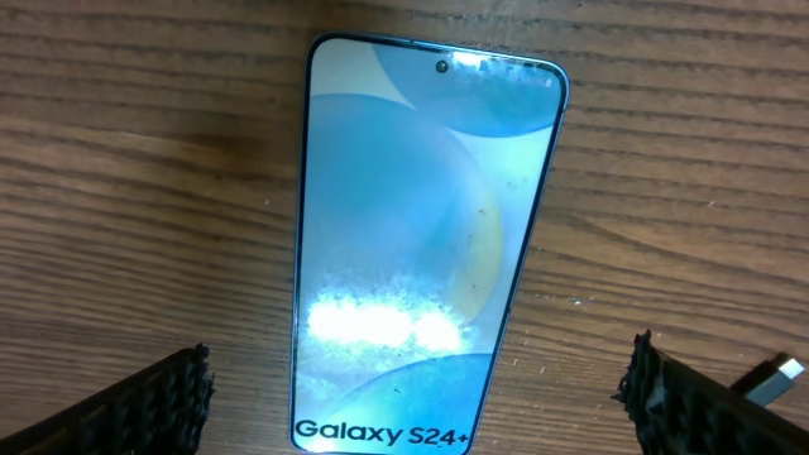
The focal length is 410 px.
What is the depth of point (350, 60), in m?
0.112
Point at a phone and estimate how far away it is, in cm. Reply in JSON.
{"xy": [434, 115], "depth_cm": 11.8}
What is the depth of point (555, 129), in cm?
12.2
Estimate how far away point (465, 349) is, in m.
0.152
